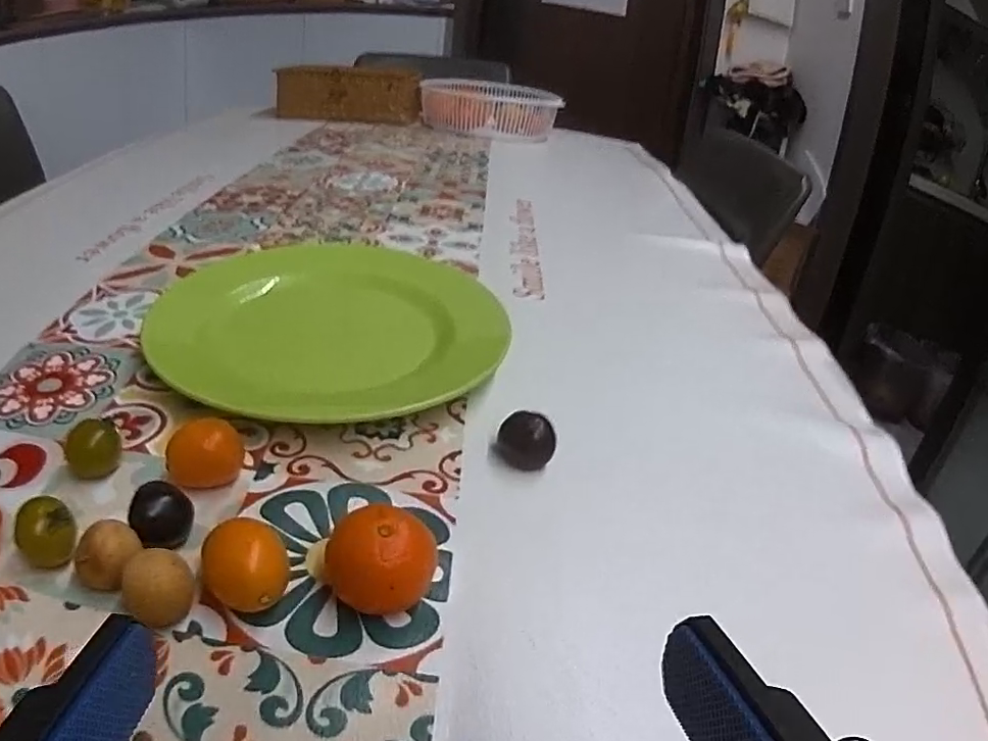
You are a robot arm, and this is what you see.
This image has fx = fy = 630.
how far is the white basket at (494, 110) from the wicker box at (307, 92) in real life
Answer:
33.9 cm.
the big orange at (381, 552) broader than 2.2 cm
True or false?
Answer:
True.
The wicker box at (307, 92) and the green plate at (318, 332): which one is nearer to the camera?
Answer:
The green plate.
